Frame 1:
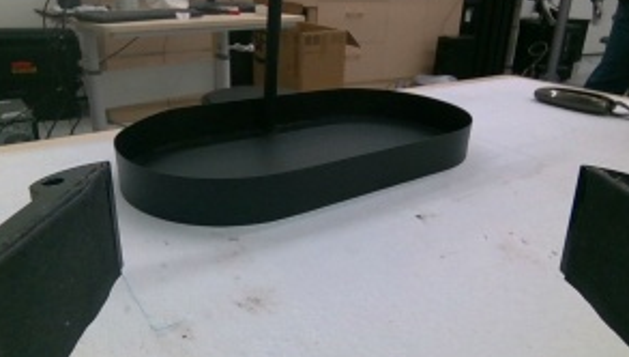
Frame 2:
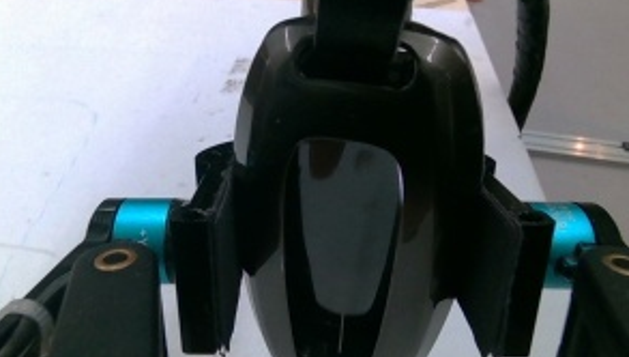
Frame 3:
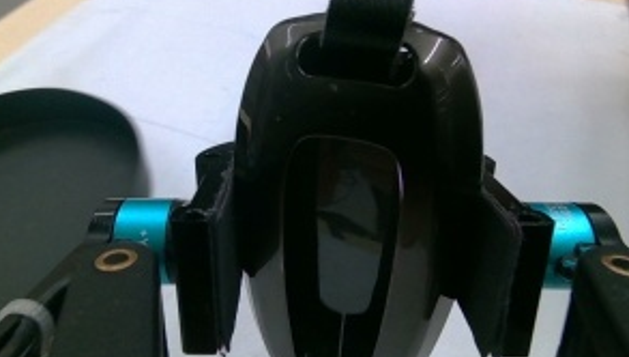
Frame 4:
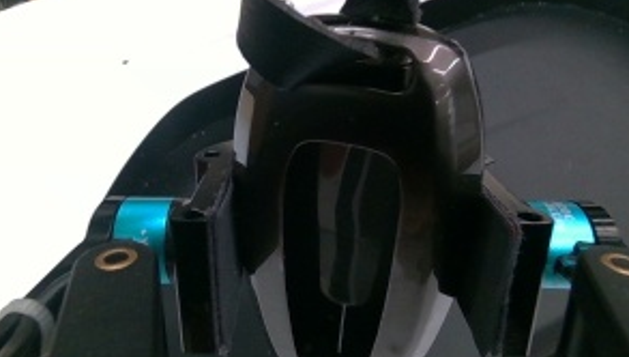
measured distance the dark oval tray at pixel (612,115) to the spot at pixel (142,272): 0.24 m
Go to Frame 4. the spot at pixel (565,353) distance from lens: 0.07 m
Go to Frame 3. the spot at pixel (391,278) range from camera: 0.09 m
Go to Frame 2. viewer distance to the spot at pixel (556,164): 1.18 m
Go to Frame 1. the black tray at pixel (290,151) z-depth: 0.39 m
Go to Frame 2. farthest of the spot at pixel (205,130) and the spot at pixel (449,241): the spot at pixel (205,130)
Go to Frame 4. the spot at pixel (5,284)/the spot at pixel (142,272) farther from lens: the spot at pixel (5,284)
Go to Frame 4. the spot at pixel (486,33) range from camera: 0.24 m
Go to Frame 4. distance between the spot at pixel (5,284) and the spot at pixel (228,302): 0.17 m
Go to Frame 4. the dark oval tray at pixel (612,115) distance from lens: 0.23 m
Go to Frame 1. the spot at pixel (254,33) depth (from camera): 2.24 m
